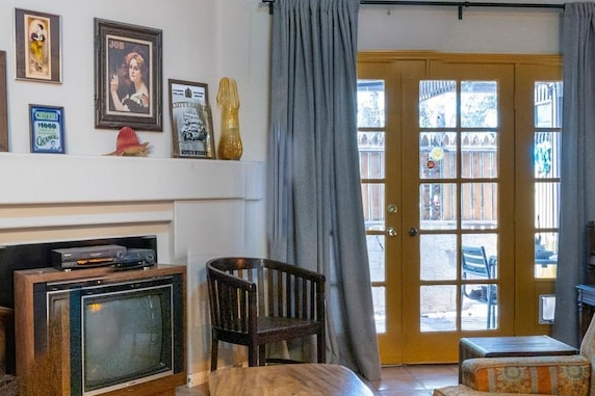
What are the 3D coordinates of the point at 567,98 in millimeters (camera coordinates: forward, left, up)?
(4023, -1769, 654)

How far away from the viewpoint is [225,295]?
10.7 ft

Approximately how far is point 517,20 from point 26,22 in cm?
307

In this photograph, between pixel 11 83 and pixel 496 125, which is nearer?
pixel 11 83

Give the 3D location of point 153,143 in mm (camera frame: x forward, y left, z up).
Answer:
(3575, 848, 318)

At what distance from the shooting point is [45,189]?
2.94 m

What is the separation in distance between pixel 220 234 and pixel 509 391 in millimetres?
1952

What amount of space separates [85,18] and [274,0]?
119cm

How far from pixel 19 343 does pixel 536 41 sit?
12.0ft

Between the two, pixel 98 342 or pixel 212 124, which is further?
pixel 212 124

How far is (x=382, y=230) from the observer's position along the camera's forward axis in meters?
4.09

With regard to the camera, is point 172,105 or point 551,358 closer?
point 551,358

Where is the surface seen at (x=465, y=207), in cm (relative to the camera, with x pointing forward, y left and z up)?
(415, -114, -6)

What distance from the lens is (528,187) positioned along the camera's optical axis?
418 centimetres

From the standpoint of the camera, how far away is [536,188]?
4.19m

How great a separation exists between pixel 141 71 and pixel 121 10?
347 millimetres

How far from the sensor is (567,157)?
158 inches

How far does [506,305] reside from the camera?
418cm

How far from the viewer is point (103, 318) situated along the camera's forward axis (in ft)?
9.80

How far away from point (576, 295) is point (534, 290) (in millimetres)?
280

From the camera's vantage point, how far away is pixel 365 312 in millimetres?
3875

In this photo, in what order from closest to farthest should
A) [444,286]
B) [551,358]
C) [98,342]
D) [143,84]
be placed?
[551,358] < [98,342] < [143,84] < [444,286]

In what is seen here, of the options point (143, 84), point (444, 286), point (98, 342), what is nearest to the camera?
point (98, 342)
